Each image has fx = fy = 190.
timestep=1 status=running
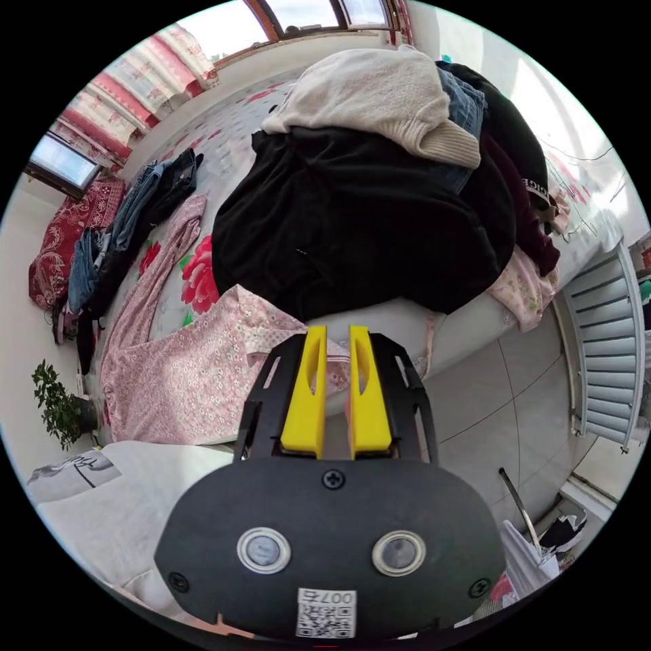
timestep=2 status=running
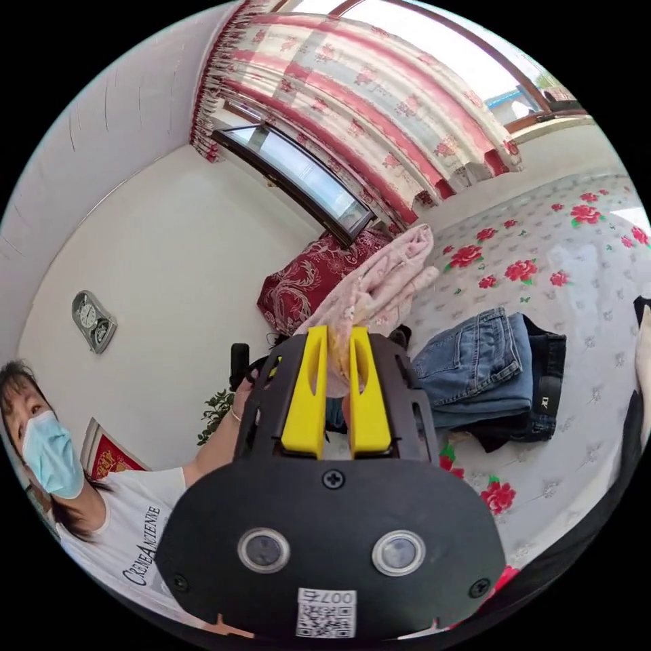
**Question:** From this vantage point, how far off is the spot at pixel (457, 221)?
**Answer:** I'd say 102.9 cm.

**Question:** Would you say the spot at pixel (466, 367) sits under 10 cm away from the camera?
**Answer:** No

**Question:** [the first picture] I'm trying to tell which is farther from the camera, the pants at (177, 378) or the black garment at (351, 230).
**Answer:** My answer is the pants.

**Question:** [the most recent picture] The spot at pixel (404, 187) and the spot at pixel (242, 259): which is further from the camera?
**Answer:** The farther one is the spot at pixel (242, 259).

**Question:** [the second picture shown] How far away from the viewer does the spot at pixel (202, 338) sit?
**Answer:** Its depth is about 114.3 cm.

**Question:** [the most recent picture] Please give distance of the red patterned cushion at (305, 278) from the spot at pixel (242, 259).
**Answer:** It's about 64.3 cm.

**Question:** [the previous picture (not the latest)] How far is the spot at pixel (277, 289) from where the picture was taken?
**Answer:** It's roughly 29.2 cm from the lens.

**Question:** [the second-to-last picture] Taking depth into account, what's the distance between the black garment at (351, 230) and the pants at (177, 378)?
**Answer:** It's about 44.7 cm.

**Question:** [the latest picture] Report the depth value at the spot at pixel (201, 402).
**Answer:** Close to 107.8 cm.

